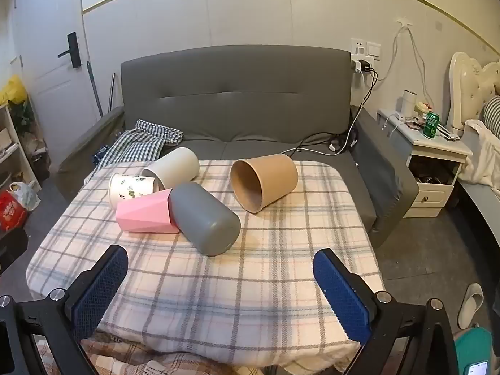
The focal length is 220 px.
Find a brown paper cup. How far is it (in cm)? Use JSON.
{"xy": [262, 179], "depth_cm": 32.0}
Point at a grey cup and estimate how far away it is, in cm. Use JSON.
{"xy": [204, 220], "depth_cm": 27.8}
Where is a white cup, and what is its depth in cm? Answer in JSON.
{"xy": [124, 187], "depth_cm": 35.8}
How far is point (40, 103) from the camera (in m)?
1.314
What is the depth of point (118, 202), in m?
0.357
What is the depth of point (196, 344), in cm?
19.7
